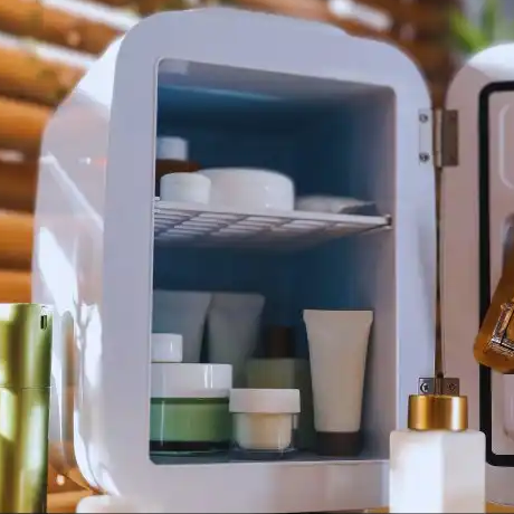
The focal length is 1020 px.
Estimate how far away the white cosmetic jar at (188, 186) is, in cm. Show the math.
Edges: (159, 186), (210, 190)
True size: about 3.5 cm
Size in pixels = sqrt((210 - 159)^2 + (190 - 186)^2) = 51 px
Distance = focal length * true size / size in pixels = 1020 * 3.5 / 51 = 70.0 cm
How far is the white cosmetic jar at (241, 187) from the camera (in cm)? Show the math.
Edges: (210, 187), (294, 191)
True size: about 6.1 cm
Size in pixels = sqrt((294 - 210)^2 + (191 - 187)^2) = 84 px
Distance = focal length * true size / size in pixels = 1020 * 6.1 / 84 = 74.1 cm
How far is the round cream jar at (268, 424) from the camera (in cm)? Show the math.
Edges: (229, 410), (300, 410)
True size: about 4.9 cm
Size in pixels = 300 - 229 = 71 px
Distance = focal length * true size / size in pixels = 1020 * 4.9 / 71 = 70.4 cm
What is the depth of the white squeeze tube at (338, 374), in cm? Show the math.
Edges: (338, 310), (338, 456)
True size: about 10.8 cm
Size in pixels = 456 - 310 = 146 px
Distance = focal length * true size / size in pixels = 1020 * 10.8 / 146 = 75.5 cm
